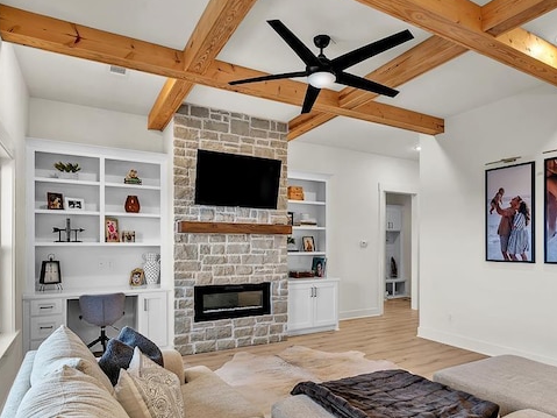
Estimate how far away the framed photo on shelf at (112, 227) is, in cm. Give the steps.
Edge pixels: (112, 217), (112, 242)
Actual size: about 29.9 cm
Apparent size = 242 - 217 = 25 px
Focal length: about 390 px
Distance = focal length * actual size / apparent size = 390 * 29.9 / 25 = 466.4 cm
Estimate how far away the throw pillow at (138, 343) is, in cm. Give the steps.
Edge pixels: (119, 331), (163, 358)
Actual size: about 27.9 cm
Apparent size = sqrt((163 - 119)^2 + (358 - 331)^2) = 52 px
Distance = focal length * actual size / apparent size = 390 * 27.9 / 52 = 209.2 cm
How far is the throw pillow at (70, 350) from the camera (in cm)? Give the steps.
Edge pixels: (30, 382), (110, 382)
Actual size: about 32.8 cm
Apparent size = 110 - 30 = 80 px
Distance = focal length * actual size / apparent size = 390 * 32.8 / 80 = 159.9 cm
